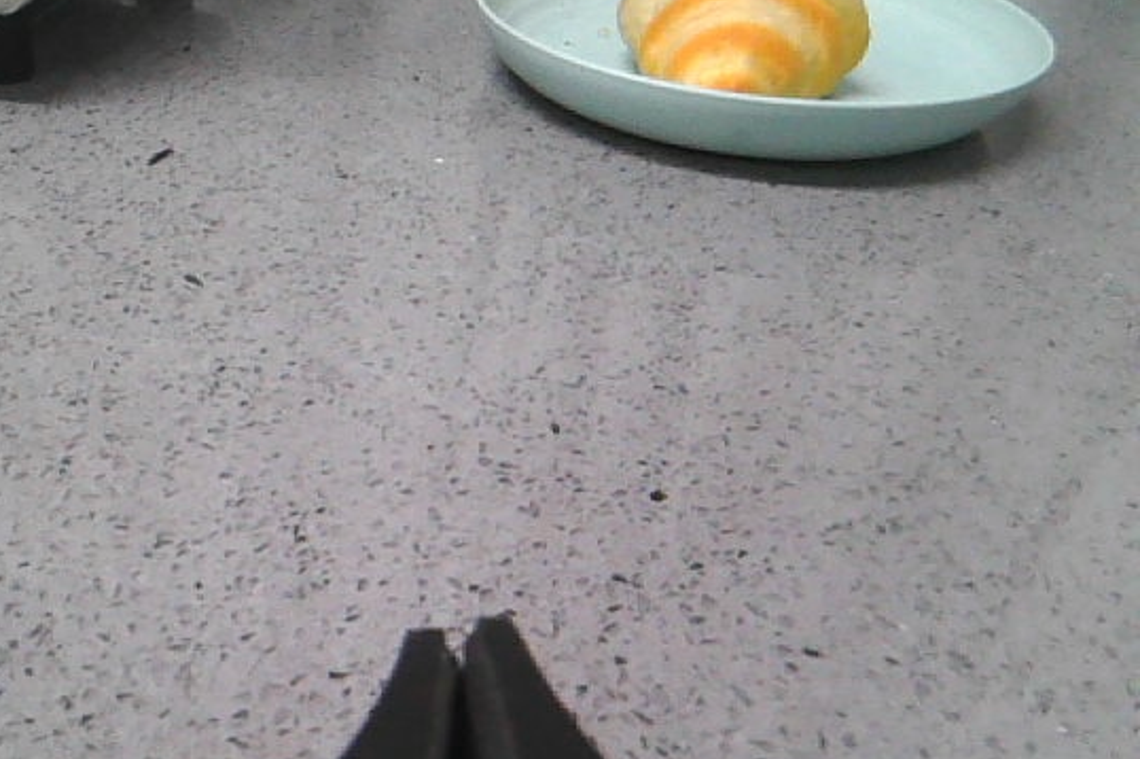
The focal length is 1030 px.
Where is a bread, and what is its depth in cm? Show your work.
Position in the image: (746, 11)
Edges: (619, 14), (865, 14)
Apparent span = 865 - 619 = 246 px
Physical span ≈ 8.2 cm
Distance = focal length × physical span / apparent span = 1030 × 8.2 / 246 = 34.3 cm
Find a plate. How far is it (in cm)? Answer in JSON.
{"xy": [954, 58], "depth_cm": 39.1}
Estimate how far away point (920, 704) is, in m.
0.169
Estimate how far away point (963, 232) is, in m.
0.302
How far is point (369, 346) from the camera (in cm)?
24.0
